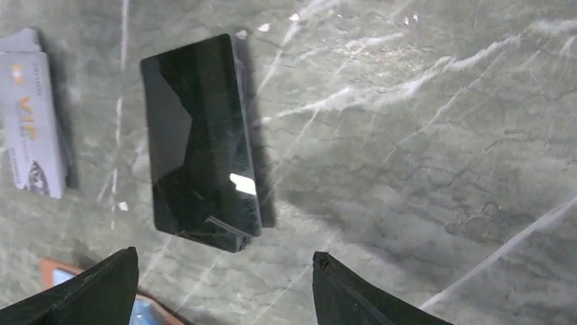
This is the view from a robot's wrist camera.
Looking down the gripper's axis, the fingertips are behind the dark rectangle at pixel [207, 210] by 4.1 cm.
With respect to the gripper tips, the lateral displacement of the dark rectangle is 0.9 cm to the left.
